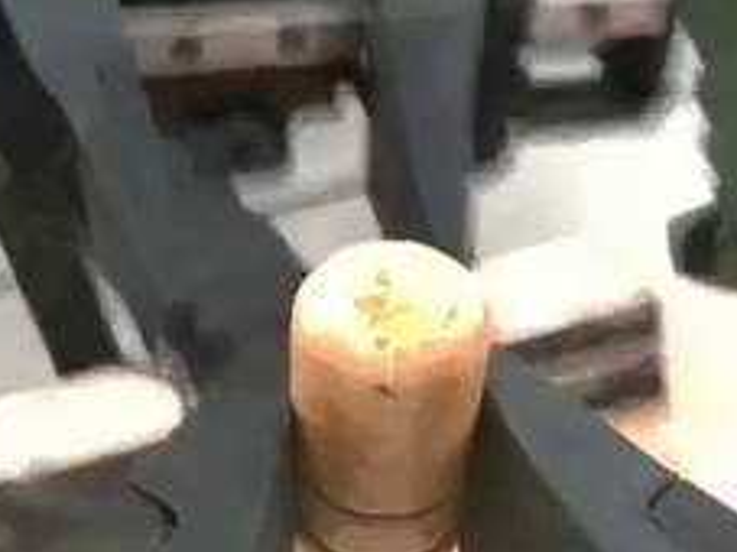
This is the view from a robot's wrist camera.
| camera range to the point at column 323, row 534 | 95 mm |
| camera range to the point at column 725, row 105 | 481 mm |
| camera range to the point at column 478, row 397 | 93 mm |
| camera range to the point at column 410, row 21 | 174 mm |
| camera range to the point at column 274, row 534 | 76 mm |
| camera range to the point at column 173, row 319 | 141 mm |
